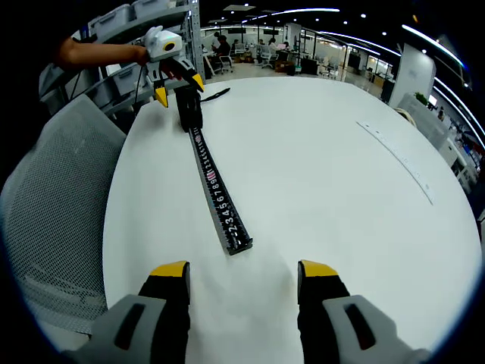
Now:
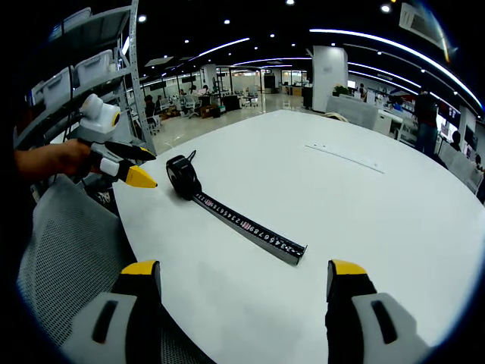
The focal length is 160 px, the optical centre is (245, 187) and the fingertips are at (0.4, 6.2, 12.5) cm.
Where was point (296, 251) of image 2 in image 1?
[238, 238]
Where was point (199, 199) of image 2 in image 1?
[193, 133]
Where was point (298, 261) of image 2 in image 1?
[236, 253]
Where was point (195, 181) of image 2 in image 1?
[197, 111]
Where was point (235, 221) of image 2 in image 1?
[205, 166]
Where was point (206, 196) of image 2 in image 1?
[199, 132]
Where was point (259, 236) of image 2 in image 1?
[214, 193]
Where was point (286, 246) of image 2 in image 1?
[232, 222]
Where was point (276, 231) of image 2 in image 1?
[235, 201]
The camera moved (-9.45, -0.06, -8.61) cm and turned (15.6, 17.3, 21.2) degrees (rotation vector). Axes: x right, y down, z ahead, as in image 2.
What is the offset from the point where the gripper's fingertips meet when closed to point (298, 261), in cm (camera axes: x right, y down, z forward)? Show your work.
Match in image 1: (236, 253)
Lens distortion: too large to triangulate
Depth by eye ≈ 19.9 cm
Right of the camera ≈ 7.5 cm
Down from the camera ≈ 10.3 cm
Offset = (right, down, depth) - fingertips = (7.5, 10.3, 19.9) - (0.4, 6.2, 12.5) = (7.1, 4.1, 7.4) cm
Between the fingers? no
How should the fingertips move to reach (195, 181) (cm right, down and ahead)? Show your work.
Match in image 1: (197, 111)
Lens distortion: too large to triangulate
Depth by eye ≈ 33.2 cm
Right of the camera = (x - centre x) * depth / focal length = (195 - 245) * 33.2 / 160 = -10.4 cm
Down from the camera = (y - centre y) * depth / focal length = (181 - 187) * 33.2 / 160 = -1.2 cm
Offset = (right, down, depth) - fingertips = (-10.4, -1.2, 33.2) - (0.4, 6.2, 12.5) = (-10.8, -7.4, 20.7) cm
Between the fingers? no
